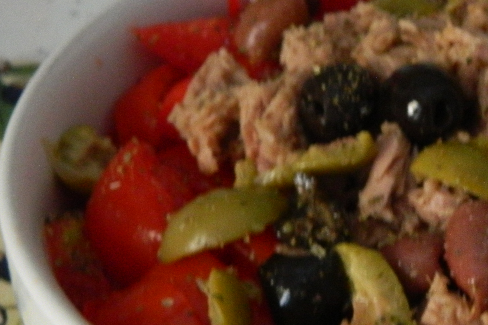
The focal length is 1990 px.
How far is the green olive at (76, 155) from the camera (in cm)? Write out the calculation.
Opposite edges: (45, 140), (100, 175)
True size ≈ 1.6 cm
Size in pixels = √((100 − 45)² + (175 − 140)²) = 65 px
Depth = focal length × true size / size in pixels = 1990 × 1.6 / 65 = 49.0 cm
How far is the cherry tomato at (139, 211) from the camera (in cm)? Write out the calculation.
Opposite edges: (170, 167), (108, 276)
True size ≈ 2.9 cm
Size in pixels = √((170 − 108)² + (276 − 167)²) = 125 px
Depth = focal length × true size / size in pixels = 1990 × 2.9 / 125 = 46.2 cm
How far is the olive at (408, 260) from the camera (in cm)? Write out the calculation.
Opposite edges: (412, 235), (412, 296)
True size ≈ 1.4 cm
Size in pixels = 296 − 235 = 61 px
Depth = focal length × true size / size in pixels = 1990 × 1.4 / 61 = 45.7 cm
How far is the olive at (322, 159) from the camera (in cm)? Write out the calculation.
Opposite edges: (255, 179), (375, 145)
True size ≈ 2.9 cm
Size in pixels = √((375 − 255)² + (179 − 145)²) = 125 px
Depth = focal length × true size / size in pixels = 1990 × 2.9 / 125 = 46.2 cm
